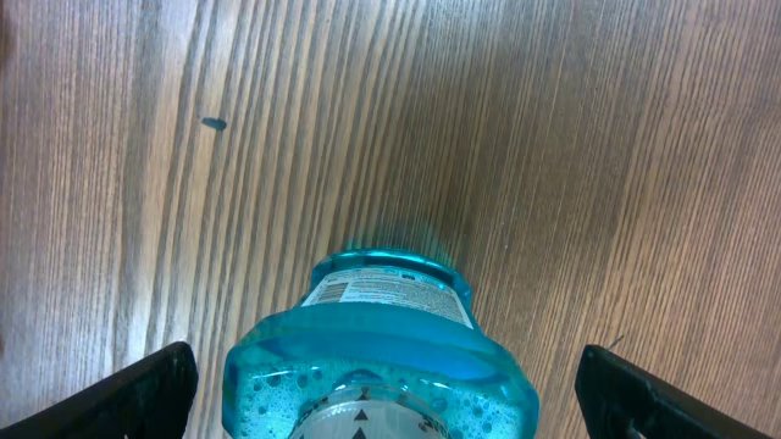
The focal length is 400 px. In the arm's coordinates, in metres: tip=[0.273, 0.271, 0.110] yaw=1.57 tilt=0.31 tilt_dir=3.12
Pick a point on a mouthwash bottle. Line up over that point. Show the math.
Mouthwash bottle: pixel (372, 365)
Where the gripper would land: (385, 363)
Offset right in the image ≈ -0.003 m
Offset up in the image ≈ 0.005 m
Image right, in the arm's axes = (cos(yaw), sin(yaw)) = (cos(1.57), sin(1.57)) = (0.001, 1.000)
Image up, in the arm's axes = (-sin(yaw), cos(yaw)) = (-1.000, 0.001)
Move = offset right × image right + offset up × image up = -0.003 × (0.001, 1.000) + 0.005 × (-1.000, 0.001) = (-0.005, -0.003) m
Target = tip + move = (0.273, 0.271) + (-0.005, -0.003) = (0.268, 0.268) m
Length of the move = √((-0.005)² + (-0.003)²) = 0.006 m
Lined up to begin with (within 0.02 m)? 0.006 < 0.02, so yes
